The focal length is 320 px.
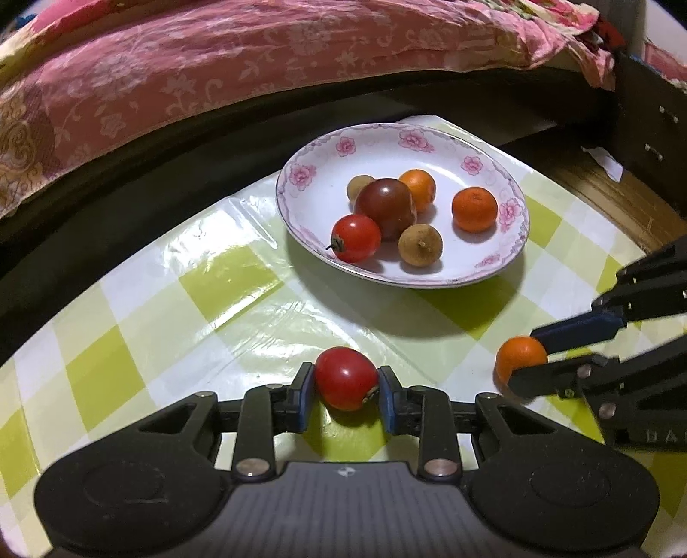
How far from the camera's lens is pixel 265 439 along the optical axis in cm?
7.2

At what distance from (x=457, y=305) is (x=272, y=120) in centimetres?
21.6

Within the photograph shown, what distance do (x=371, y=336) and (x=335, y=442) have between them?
0.214 feet

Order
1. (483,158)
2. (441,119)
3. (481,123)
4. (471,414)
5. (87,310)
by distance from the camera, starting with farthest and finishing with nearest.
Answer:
(481,123)
(441,119)
(483,158)
(87,310)
(471,414)

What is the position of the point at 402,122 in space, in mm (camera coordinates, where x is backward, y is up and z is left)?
(-322, 198, -64)

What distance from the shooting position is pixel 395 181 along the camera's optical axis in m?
0.20

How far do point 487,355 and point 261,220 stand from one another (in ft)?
0.61

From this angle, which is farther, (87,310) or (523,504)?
(87,310)

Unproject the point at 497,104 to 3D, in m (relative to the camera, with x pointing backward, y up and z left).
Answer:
(-0.421, 0.321, -0.253)

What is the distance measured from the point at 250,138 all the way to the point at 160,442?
253 mm

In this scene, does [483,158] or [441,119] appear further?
[441,119]

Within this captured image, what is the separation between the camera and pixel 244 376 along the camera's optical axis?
0.557 ft

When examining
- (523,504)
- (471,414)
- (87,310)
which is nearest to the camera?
(523,504)

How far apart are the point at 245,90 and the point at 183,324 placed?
0.20 m

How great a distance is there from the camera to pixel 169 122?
7.74 inches

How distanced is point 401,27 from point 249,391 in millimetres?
371

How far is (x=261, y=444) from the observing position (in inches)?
2.77

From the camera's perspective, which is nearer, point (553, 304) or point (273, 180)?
point (553, 304)

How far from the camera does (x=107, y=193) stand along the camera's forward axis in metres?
0.19

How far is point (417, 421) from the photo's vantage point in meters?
0.10

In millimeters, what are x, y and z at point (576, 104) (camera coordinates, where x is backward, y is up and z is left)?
(-659, 595, -716)

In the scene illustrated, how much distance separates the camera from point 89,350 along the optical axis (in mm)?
168

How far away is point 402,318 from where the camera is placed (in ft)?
0.64
